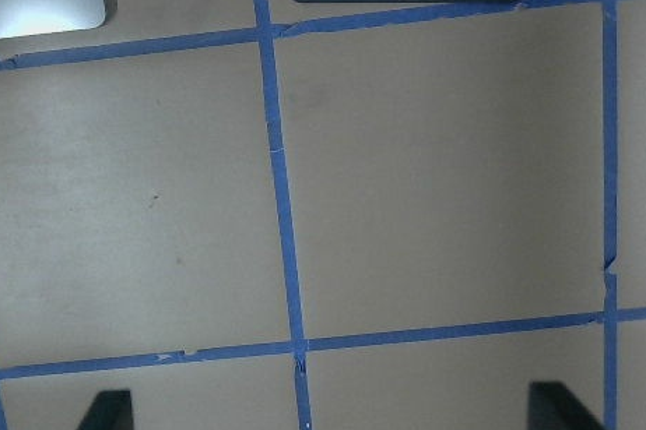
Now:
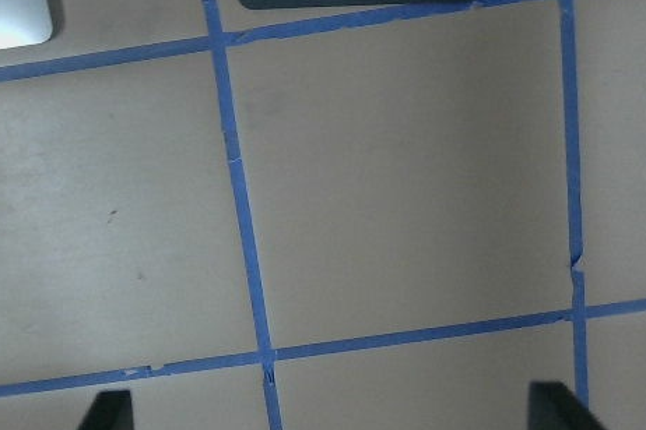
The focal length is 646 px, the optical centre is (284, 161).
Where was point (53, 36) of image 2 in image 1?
[106, 22]
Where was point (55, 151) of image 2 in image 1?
[101, 135]
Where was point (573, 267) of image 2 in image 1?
[607, 269]
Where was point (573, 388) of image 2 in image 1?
[598, 390]
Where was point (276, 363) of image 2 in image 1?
[308, 353]
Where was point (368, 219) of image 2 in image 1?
[405, 214]
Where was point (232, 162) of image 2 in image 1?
[274, 152]
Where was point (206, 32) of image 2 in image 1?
[254, 23]
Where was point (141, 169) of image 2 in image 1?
[185, 156]
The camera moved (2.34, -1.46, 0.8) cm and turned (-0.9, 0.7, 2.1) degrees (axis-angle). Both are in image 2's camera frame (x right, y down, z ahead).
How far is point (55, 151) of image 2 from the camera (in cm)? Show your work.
Same point in image 1: (101, 135)
Lens distortion: small
Without the rotation = (101, 135) rotated by (0.9, -0.7, -2.1) degrees = (91, 132)
Disparity in x = 91 - 55 = 36 px
Pixels from centre = 91 - 284 = -193 px
Depth = (focal length × move right - pixels from centre × move ahead) / disparity = (646 × 2.34 - (-193) × 0.8) / 36 = (1511.64 - (-154.4)) / 36 = 1666.04 / 36 = 46.3 cm
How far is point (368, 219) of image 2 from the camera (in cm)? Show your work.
Same point in image 1: (405, 214)
Lens distortion: small
Without the rotation = (405, 214) rotated by (0.9, -0.7, -2.1) degrees = (398, 199)
Disparity in x = 398 - 368 = 30 px
Pixels from centre = 398 - 284 = 114 px
Depth = (focal length × move right - pixels from centre × move ahead) / disparity = (646 × 2.34 - 114 × 0.8) / 30 = (1511.64 - 91.2) / 30 = 1420.44 / 30 = 47.3 cm
